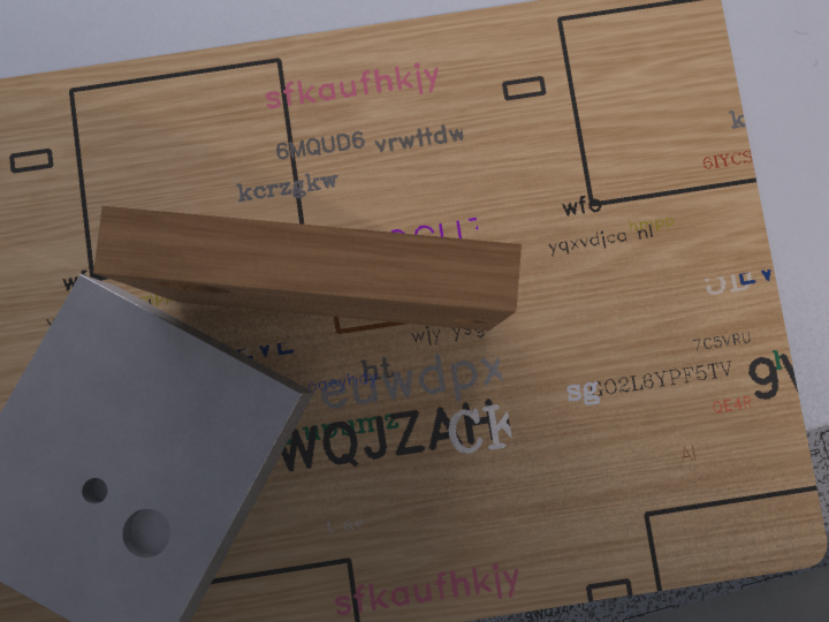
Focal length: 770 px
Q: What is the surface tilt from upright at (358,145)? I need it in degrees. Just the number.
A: 90
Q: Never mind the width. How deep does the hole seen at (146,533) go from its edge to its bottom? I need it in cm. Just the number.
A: 1.4
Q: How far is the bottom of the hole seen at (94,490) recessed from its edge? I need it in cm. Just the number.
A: 1.6
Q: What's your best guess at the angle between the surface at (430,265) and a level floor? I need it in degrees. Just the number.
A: 0
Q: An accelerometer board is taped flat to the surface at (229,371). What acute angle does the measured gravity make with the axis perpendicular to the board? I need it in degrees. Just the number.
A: 0
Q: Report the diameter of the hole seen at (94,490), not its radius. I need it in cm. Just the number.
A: 1.5
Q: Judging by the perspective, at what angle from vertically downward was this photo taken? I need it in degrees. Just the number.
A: 5
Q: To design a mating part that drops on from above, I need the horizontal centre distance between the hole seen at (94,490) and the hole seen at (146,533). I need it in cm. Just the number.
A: 4.0
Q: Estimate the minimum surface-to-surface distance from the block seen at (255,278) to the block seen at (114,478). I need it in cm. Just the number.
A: 1.0
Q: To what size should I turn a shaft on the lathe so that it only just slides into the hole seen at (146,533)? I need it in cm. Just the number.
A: 2.9
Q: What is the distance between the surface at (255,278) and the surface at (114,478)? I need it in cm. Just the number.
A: 17.0
